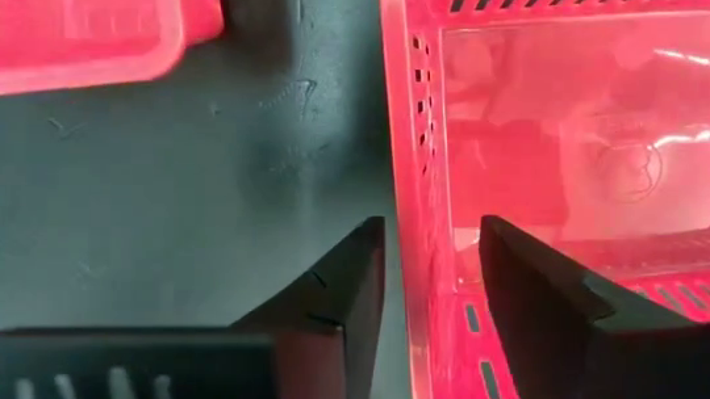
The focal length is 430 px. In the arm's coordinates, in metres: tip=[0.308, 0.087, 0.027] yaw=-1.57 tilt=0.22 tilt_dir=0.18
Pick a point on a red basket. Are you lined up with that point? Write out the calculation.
Red basket: pixel (103, 0)
Going straight down, the gripper lands at: (441, 221)
Offset right in the image: about -0.102 m
Offset up in the image: about 0.065 m
Image right, in the arm's axes = (cos(yaw), sin(yaw)) = (cos(-1.57), sin(-1.57)) = (0.001, -1.000)
Image up, in the arm's axes = (-sin(yaw), cos(yaw)) = (1.000, 0.001)
Move = offset right * image right + offset up * image up = -0.102 * (0.001, -1.000) + 0.065 * (1.000, 0.001) = (0.065, 0.102) m
Target = tip + move = (0.308, 0.087) + (0.065, 0.102) = (0.373, 0.189) m
Length of the move = sqrt(0.065^2 + 0.102^2) = 0.121 m
Lined up (within 0.02 m)? 0.121 >= 0.02, so no
